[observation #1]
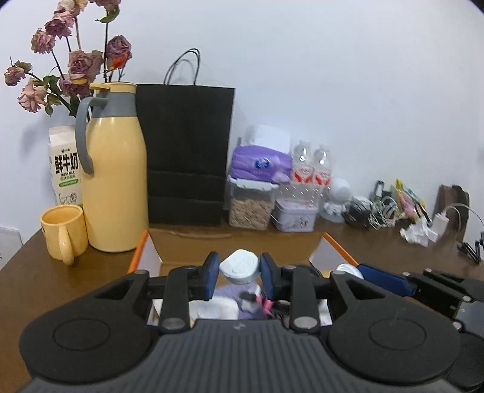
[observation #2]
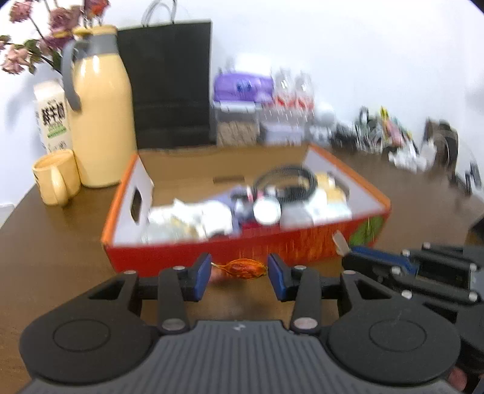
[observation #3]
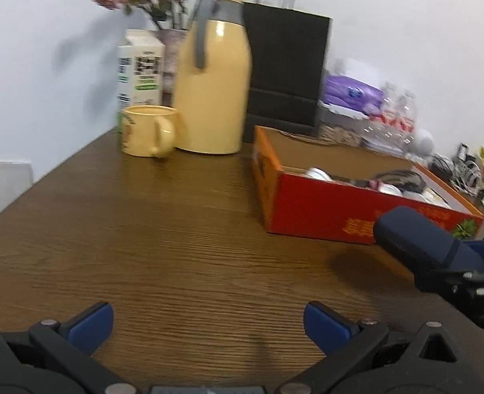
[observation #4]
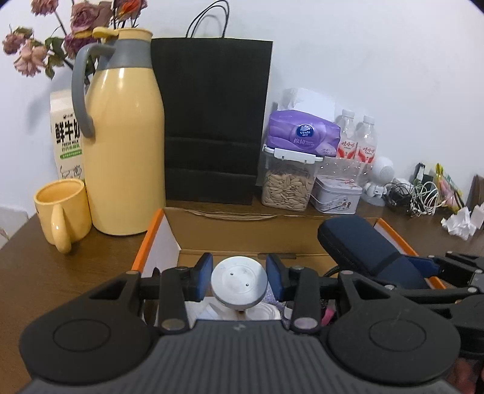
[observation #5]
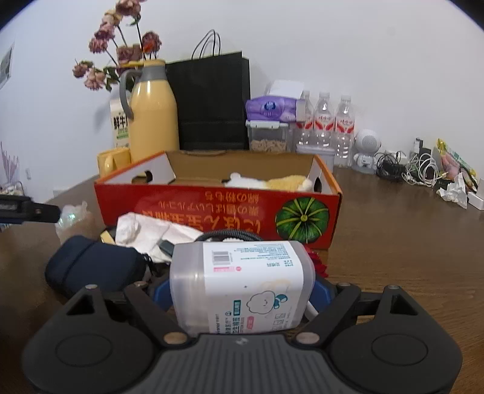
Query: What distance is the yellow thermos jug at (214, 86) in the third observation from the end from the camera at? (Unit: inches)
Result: I'd estimate 19.5 in.
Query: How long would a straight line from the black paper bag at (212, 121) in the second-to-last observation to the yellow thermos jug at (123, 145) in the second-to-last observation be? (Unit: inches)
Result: That's roughly 7.2 in.
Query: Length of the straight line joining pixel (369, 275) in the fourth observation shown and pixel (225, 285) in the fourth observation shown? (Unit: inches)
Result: Just about 4.3 in.
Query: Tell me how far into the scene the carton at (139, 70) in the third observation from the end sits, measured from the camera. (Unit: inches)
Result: Maybe 21.5 in.
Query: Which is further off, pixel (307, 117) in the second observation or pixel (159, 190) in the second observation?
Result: Pixel (307, 117) in the second observation is deeper.
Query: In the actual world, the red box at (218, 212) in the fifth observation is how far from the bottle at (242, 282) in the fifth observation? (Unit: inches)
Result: approx 6.5 in
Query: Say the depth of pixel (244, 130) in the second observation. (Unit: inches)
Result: Close to 20.6 in.
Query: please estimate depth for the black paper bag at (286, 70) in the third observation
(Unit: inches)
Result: 24.6 in.
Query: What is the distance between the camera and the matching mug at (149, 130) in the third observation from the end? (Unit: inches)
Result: It's about 18.5 in away.
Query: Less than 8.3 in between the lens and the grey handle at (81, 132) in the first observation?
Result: No.
